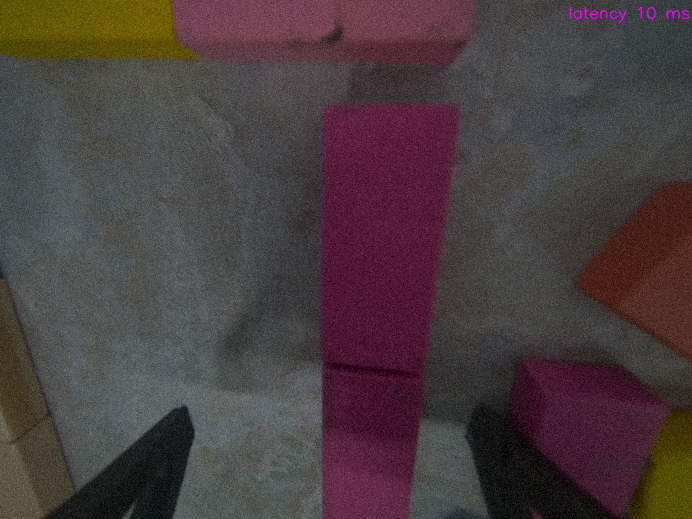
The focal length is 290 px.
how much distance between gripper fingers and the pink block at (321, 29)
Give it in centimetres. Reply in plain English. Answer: My estimate: 10.1 centimetres.
